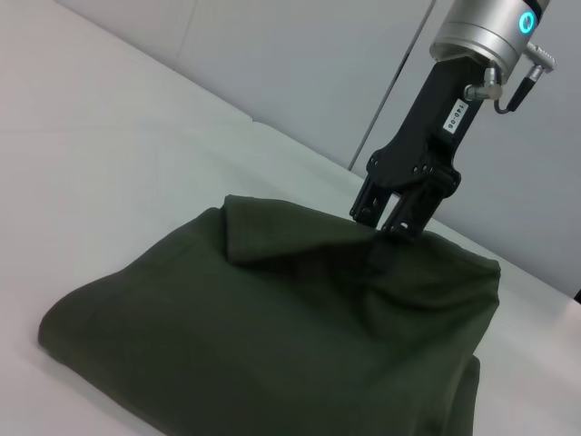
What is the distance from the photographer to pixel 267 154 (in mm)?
777

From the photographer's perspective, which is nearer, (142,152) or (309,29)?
(142,152)

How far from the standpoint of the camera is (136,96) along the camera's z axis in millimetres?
759

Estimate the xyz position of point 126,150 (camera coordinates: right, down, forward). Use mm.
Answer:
(-164, -74, 578)

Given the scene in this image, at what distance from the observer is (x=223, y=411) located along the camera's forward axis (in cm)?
29.8

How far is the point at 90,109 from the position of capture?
641 mm

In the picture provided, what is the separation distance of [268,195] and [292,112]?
318 mm

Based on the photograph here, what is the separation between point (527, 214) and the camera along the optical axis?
802 mm

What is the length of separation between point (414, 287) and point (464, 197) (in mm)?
431

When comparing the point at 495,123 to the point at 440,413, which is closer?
the point at 440,413

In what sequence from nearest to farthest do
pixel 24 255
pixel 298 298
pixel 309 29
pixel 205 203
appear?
pixel 24 255, pixel 298 298, pixel 205 203, pixel 309 29

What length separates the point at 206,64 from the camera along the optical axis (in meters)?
0.961

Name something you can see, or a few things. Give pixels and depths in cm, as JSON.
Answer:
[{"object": "cloth", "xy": [272, 326], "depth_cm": 38.0}]

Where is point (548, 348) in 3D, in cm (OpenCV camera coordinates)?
(27.5, 13.2, 58.1)

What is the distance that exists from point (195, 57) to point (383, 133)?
0.359m

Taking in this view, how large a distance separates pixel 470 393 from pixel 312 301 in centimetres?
13.8

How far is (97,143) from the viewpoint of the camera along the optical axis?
0.564 meters

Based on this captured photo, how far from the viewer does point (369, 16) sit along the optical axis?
0.828 m
